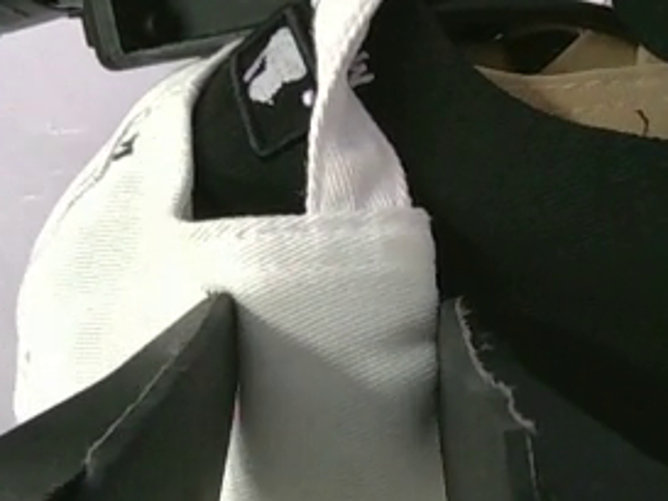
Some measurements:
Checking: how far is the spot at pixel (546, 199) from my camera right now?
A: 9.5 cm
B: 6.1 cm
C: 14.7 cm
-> C
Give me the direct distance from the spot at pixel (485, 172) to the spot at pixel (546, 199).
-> 1.0 cm
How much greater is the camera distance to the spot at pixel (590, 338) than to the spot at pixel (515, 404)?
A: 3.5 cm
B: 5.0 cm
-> B
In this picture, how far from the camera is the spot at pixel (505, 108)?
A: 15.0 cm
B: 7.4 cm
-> A
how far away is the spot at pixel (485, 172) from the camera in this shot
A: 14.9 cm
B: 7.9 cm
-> A
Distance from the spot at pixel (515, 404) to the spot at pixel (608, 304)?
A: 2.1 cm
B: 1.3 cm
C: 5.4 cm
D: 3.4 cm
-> C
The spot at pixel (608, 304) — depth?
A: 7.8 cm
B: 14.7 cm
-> B
